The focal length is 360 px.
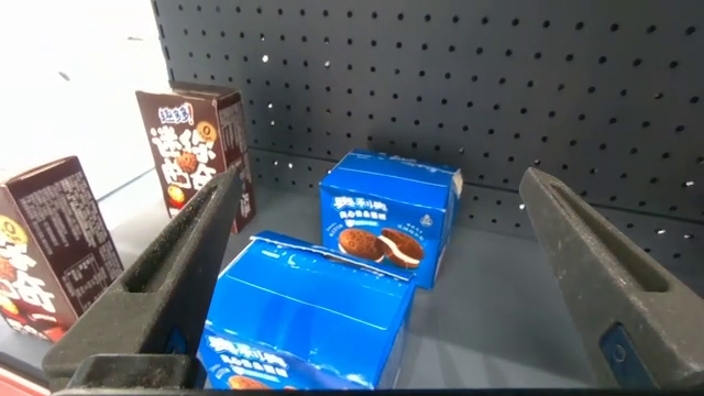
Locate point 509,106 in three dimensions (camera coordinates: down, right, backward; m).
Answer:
(-0.090, 0.146, -0.336)

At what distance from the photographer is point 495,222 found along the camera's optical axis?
397 mm

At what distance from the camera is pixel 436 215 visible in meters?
0.282

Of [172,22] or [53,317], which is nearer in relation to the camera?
[53,317]

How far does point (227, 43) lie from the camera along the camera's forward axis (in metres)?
0.392

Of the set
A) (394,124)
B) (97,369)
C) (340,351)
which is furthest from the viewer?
(394,124)

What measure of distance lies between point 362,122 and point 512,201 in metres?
0.180

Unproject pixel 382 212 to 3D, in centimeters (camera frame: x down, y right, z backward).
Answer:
(0.9, 2.4, -30.0)

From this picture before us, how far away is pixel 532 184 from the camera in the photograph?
11.9 centimetres

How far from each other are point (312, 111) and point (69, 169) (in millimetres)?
241

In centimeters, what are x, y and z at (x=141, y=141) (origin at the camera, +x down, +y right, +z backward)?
(-9.8, -34.4, -57.7)

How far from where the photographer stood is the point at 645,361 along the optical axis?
7.1 cm

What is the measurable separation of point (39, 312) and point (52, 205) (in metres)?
0.095

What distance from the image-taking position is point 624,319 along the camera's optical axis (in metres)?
0.077

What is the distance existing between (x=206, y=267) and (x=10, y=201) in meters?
0.171

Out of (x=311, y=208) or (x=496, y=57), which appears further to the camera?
(x=311, y=208)

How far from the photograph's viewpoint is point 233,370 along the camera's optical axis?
0.644 ft

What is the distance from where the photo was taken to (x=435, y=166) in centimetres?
33.0

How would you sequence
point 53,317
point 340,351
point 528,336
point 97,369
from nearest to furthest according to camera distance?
point 97,369
point 340,351
point 53,317
point 528,336

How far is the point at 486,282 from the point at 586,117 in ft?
0.570

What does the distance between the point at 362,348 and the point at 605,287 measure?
11.0 centimetres

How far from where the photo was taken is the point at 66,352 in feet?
0.207

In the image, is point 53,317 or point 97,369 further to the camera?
point 53,317
